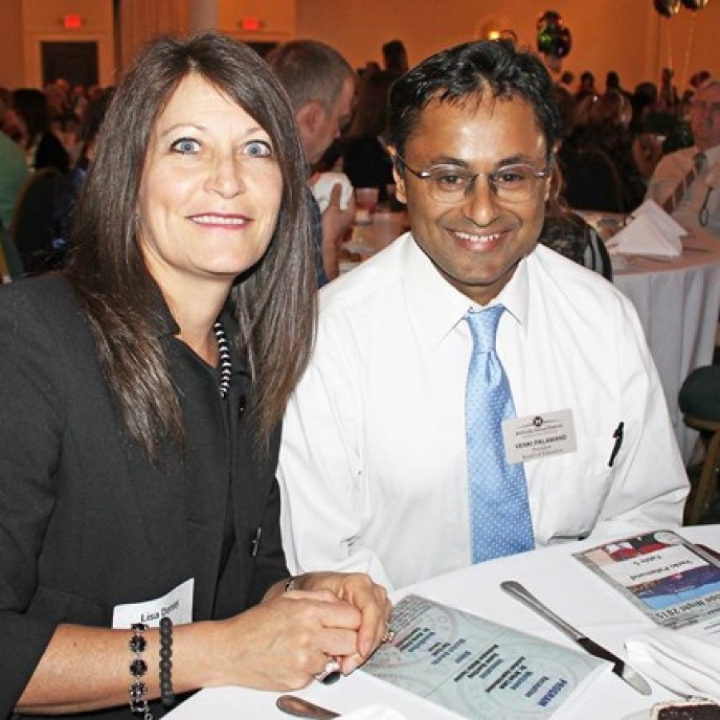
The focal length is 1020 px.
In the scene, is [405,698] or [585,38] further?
[585,38]

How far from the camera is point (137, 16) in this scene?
13.7 m

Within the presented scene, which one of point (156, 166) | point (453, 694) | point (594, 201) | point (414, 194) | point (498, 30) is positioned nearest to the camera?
point (453, 694)

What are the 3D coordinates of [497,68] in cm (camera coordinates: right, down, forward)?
(24, -52, 181)

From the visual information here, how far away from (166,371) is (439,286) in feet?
2.15

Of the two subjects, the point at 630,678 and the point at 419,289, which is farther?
the point at 419,289

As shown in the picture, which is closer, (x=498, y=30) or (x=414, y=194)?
(x=414, y=194)

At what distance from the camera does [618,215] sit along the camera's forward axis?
5.71 metres

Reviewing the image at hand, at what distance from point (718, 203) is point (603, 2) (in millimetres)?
14295

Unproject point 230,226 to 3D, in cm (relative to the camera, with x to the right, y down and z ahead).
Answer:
(-19, -20, 154)

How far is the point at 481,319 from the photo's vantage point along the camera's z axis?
1.94 metres

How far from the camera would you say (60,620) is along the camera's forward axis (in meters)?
1.41

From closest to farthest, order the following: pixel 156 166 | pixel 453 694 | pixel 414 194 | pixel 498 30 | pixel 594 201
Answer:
pixel 453 694, pixel 156 166, pixel 414 194, pixel 594 201, pixel 498 30

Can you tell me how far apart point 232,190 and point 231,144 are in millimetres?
75

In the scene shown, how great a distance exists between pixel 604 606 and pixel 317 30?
17.8 meters

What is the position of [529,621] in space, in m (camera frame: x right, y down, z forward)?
(0.23, 0.35, 1.38)

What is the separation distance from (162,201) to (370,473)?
26.9 inches

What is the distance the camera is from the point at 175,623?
152 cm

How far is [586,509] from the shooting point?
1.99 meters

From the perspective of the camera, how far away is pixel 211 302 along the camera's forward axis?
1642 mm

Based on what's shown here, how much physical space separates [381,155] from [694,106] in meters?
1.98

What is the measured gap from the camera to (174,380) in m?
1.52

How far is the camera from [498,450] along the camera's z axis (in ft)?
6.21
